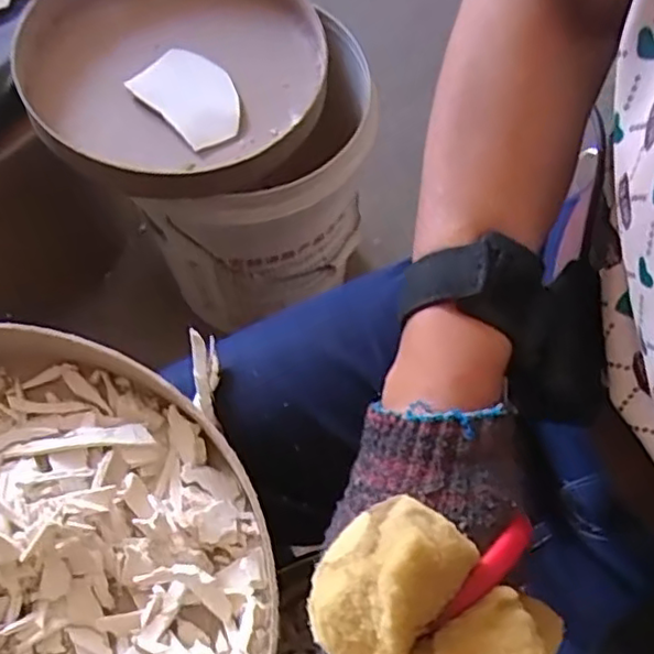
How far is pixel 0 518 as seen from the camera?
330 mm

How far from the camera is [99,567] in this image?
33.6 centimetres

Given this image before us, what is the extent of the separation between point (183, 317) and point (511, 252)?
0.831m

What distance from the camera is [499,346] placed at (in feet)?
0.887

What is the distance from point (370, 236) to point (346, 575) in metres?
0.821

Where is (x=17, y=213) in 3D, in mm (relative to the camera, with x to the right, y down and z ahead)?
(-386, -138, 898)

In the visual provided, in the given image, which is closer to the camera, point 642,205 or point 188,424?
point 642,205

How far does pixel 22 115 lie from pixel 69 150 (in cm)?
11.7

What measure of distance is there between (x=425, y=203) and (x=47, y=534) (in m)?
0.228

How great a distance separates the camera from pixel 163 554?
335 millimetres

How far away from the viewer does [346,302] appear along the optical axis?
0.443 meters

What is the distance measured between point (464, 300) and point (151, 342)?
2.795 feet

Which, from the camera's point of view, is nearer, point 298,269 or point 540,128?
point 540,128

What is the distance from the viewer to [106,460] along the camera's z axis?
354 mm

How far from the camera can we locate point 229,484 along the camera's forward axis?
35.9 cm

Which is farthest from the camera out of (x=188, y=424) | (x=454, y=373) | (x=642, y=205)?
(x=188, y=424)

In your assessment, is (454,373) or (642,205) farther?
(454,373)

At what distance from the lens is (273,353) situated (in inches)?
16.99

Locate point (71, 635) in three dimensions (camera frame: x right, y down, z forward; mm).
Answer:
(-121, 147, 322)

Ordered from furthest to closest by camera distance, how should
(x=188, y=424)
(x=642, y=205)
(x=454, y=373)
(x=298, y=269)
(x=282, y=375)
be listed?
(x=298, y=269) → (x=282, y=375) → (x=188, y=424) → (x=454, y=373) → (x=642, y=205)

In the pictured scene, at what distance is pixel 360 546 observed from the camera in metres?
0.223

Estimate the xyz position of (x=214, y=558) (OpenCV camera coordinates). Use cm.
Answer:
(-5.6, 11.7, 34.3)

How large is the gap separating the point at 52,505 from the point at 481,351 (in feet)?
0.714
